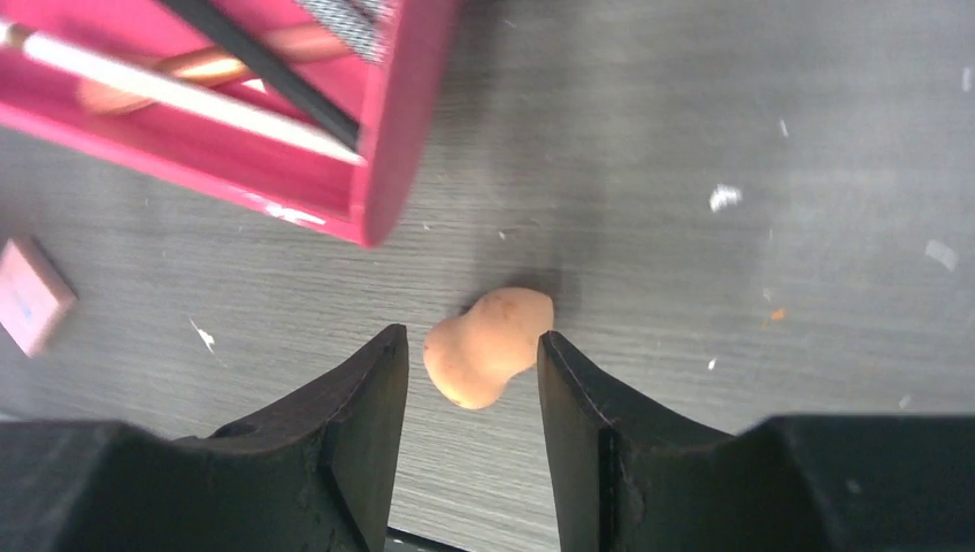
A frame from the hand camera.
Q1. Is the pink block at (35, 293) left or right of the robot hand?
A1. left

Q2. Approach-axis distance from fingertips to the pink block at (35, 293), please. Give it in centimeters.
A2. 12.2 cm

